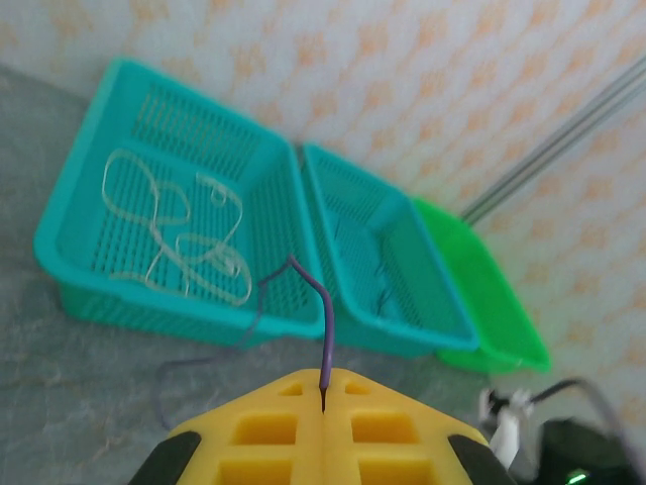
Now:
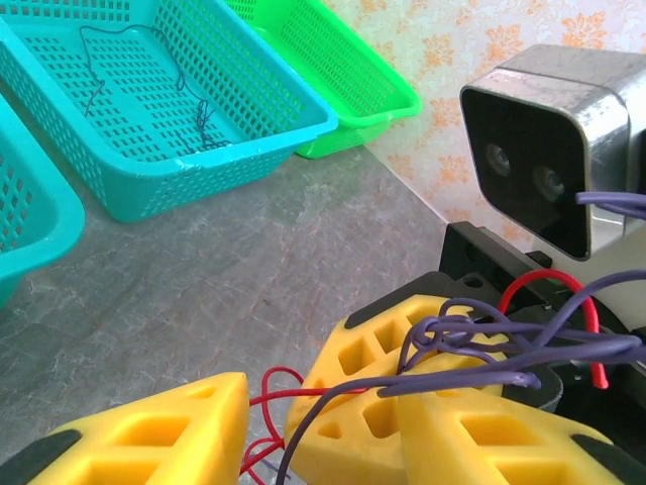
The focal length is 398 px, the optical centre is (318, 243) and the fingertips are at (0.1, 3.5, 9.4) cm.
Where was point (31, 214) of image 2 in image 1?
[302, 309]
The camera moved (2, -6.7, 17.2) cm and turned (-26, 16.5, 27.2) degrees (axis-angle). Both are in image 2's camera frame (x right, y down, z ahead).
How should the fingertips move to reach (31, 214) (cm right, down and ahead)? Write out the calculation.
Same point in image 1: (302, 309)
Lens distortion: small
Without the rotation = (302, 309) rotated by (26, -16.5, -27.2) degrees = (173, 158)
Shift in x = 173 - 31 = 142 px
Pixels from centre = 173 - 318 = -145 px
Depth = (focal length · move right - pixels from centre · move ahead) / shift = (398 · 2 - (-145) · 17.2) / 142 = (796 - (-2494)) / 142 = 3290 / 142 = 23.2 cm
Right of the camera ≈ -16.9 cm
Down from the camera ≈ -1.7 cm
Offset = (right, down, depth) - fingertips = (-16.9, -1.7, 23.2) - (0.1, 3.5, 9.4) = (-17.0, -5.2, 13.8) cm
Would the fingertips close on that exact spot? no
